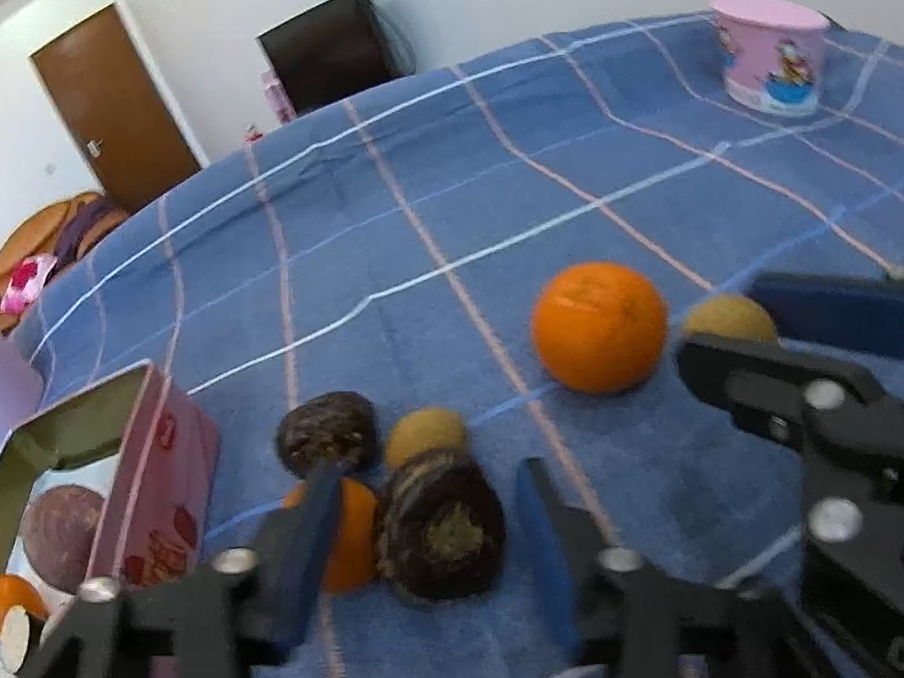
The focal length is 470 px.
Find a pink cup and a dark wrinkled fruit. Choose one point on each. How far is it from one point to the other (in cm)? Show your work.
Pink cup: at (770, 39), depth ~ 21.6 cm
Dark wrinkled fruit: at (332, 427), depth ~ 14.7 cm
Difference across the image ~ 37.2 cm
Depth difference = 21.6 - 14.7 = 6.9 cm
Distance = sqrt(difference across the image**2 + depth difference**2) = sqrt(37.2**2 + 6.9**2) = 37.8 cm
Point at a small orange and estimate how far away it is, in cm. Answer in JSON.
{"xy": [598, 322], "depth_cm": 13.7}
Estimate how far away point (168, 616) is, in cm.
5.9
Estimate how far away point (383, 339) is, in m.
0.21
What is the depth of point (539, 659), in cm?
10.2
